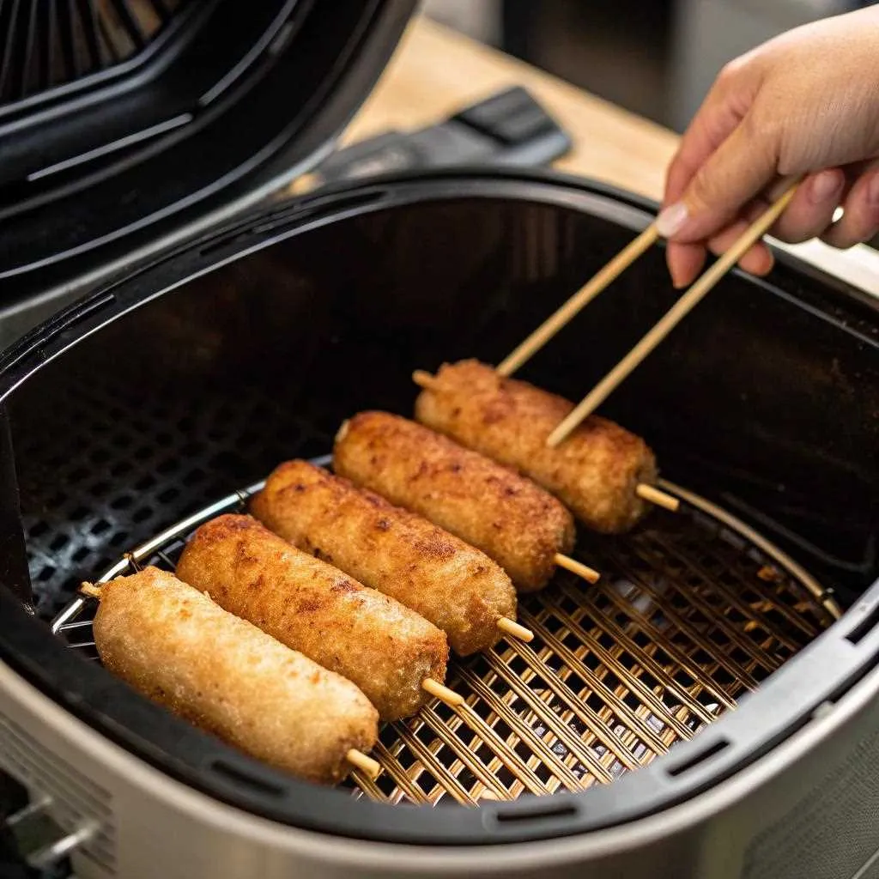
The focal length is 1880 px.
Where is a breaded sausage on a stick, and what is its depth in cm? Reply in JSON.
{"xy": [230, 675], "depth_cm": 54.5}
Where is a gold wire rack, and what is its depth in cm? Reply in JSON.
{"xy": [584, 659], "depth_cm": 60.6}
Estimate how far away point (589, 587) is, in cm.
63.5
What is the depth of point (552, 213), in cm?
65.7
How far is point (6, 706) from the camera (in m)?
0.487
